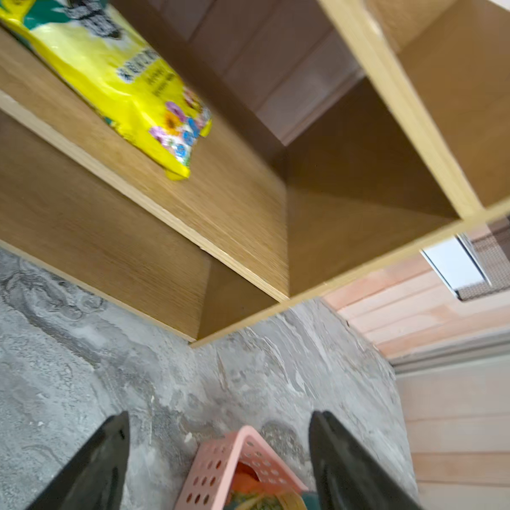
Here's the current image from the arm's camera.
* **three-part end effector move to the pink basket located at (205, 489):** Left by 1.3 centimeters; down by 21.2 centimeters; forward by 8.6 centimeters
